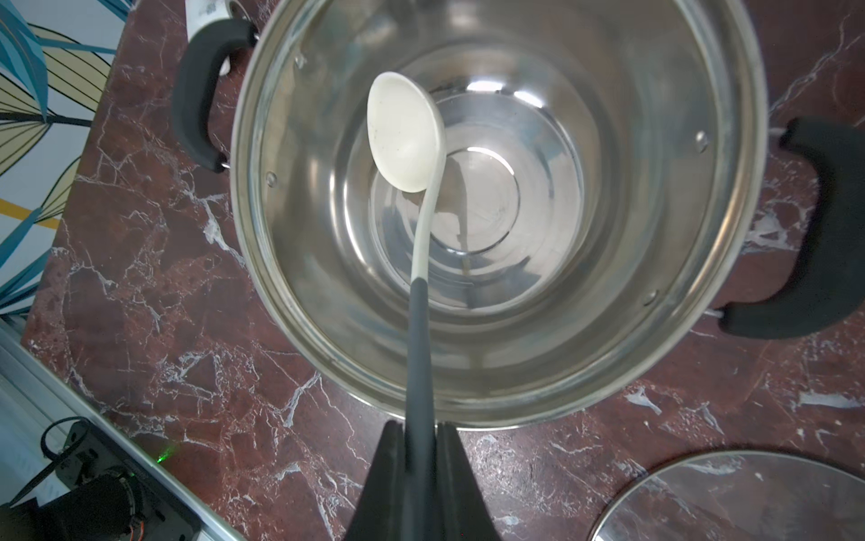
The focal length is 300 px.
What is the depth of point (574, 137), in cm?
23.5
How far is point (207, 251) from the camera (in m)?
0.331
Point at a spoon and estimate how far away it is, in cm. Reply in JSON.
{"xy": [403, 117], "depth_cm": 20.9}
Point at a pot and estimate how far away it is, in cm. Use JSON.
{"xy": [602, 102], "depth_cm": 19.5}
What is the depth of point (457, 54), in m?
0.239
